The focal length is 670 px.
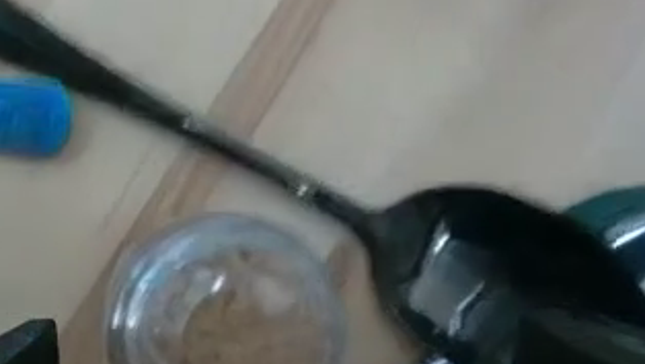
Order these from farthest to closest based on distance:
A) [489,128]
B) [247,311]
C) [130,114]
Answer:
[489,128]
[130,114]
[247,311]

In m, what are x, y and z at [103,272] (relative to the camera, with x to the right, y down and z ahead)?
(-0.051, 0.021, 0.148)

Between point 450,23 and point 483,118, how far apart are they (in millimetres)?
26

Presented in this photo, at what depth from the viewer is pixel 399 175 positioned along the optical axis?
0.564 feet

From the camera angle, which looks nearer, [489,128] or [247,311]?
[247,311]

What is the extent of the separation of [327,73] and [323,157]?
0.82 inches

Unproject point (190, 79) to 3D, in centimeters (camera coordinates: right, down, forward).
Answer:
(-3.2, -2.4, 15.8)

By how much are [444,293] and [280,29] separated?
0.245ft

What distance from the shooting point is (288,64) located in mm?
165

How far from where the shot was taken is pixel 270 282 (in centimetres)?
10.3

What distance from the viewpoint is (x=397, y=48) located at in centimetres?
17.5

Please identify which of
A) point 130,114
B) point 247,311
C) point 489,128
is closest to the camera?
point 247,311

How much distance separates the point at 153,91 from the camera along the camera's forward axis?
0.154 metres

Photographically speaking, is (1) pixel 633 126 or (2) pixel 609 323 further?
(1) pixel 633 126

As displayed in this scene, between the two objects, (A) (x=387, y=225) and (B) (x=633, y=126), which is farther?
(B) (x=633, y=126)

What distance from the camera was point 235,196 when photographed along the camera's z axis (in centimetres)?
15.9

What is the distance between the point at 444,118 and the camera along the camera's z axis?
0.177 metres

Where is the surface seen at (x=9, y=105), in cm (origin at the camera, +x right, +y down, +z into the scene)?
(-7.0, -1.7, 14.1)

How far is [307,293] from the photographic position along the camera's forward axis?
4.19 inches

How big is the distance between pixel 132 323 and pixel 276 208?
66 mm

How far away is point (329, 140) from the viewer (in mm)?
167

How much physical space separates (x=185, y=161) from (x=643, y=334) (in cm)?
11.5

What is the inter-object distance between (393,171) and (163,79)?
0.201ft
